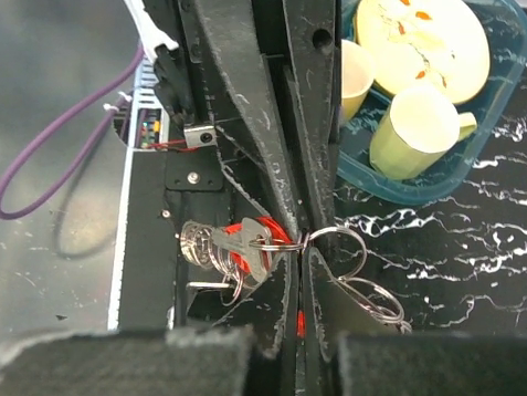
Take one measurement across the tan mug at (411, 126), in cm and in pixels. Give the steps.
Real size ≈ 8.1 cm
Endpoints: (391, 101), (438, 159)
Apparent size = √((438 - 391)² + (159 - 101)²) = 75 px
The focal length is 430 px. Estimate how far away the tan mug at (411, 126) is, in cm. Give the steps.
Depth = focal length · real size / apparent size = 430 · 8.1 / 75 = 46.4 cm
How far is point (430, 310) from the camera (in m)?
0.526
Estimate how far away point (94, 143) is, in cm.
52.8
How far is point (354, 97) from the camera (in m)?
0.487
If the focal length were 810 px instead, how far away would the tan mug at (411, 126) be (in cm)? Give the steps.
Depth = focal length · real size / apparent size = 810 · 8.1 / 75 = 87.5 cm
